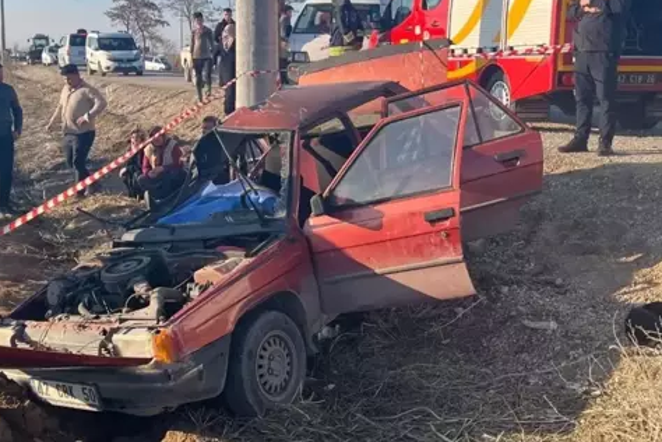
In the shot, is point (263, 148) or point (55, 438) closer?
point (55, 438)

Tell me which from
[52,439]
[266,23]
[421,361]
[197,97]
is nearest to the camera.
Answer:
[52,439]

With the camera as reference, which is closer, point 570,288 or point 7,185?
point 570,288

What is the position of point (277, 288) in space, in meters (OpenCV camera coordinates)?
(-0.31, 0.38, 4.54)

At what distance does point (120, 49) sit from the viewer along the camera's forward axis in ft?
109

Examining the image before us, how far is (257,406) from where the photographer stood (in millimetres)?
4378

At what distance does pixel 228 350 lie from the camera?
424cm

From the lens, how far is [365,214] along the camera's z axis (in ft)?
15.8

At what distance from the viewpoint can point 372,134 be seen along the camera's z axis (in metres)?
5.14

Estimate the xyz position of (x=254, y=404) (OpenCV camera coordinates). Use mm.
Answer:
(-415, 997, 4361)

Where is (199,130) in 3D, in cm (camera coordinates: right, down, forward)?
(-249, -170, 1492)

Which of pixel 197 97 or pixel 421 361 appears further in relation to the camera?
pixel 197 97

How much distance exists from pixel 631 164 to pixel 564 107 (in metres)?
2.67

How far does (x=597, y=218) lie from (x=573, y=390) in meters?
2.22

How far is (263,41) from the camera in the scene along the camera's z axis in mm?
8706

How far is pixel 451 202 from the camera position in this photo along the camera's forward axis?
4617 mm

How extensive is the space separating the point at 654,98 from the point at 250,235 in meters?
6.68

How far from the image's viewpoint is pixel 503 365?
16.5ft

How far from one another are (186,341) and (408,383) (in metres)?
1.57

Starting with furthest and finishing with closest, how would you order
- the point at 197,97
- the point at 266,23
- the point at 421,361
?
the point at 197,97 → the point at 266,23 → the point at 421,361

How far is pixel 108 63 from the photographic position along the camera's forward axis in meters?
32.8

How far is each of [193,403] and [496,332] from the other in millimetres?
2065

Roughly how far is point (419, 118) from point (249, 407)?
2.08 meters
